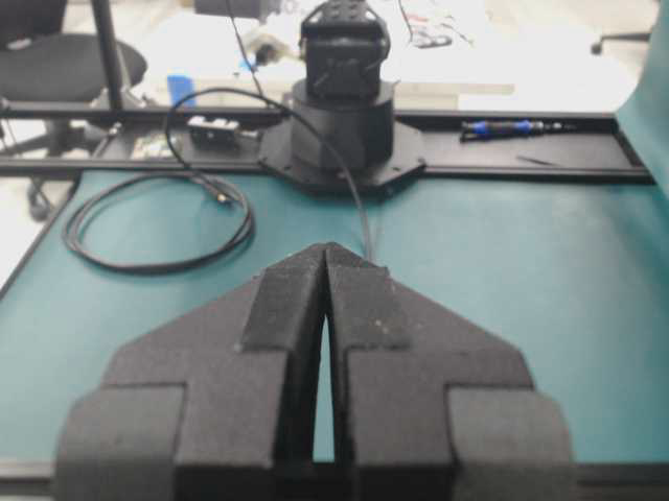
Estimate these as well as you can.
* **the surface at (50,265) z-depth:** 616 mm
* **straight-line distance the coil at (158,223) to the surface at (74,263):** 93 mm
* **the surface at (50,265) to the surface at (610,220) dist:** 544 mm
